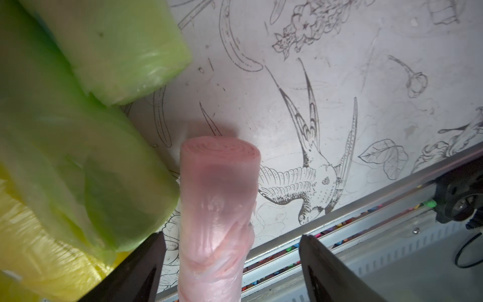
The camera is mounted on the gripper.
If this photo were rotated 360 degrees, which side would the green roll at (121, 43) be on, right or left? left
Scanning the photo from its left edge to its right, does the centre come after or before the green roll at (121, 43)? after
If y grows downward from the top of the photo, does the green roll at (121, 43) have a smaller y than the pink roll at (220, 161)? yes
